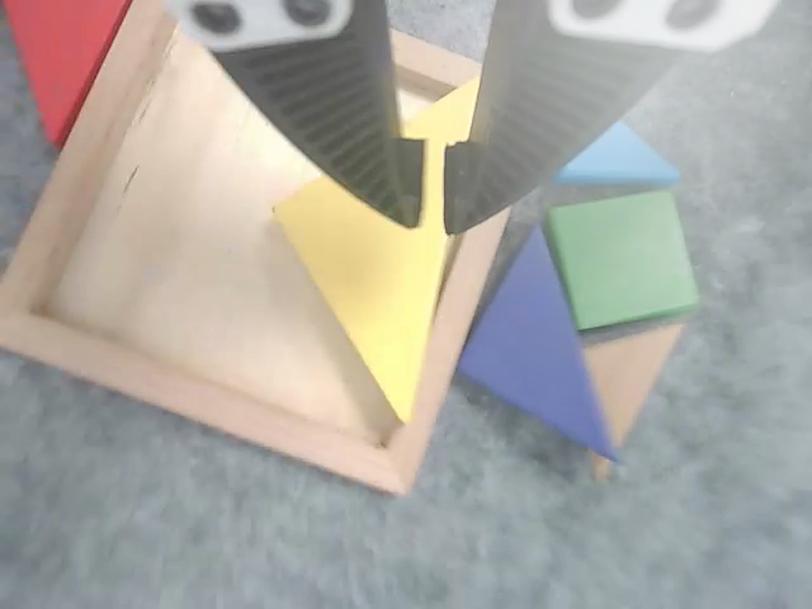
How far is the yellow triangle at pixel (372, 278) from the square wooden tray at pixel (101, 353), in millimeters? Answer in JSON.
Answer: {"value_mm": 74}
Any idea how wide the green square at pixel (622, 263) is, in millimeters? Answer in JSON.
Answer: {"value_mm": 38}
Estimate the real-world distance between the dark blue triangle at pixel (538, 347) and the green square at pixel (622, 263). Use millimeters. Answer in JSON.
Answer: {"value_mm": 35}
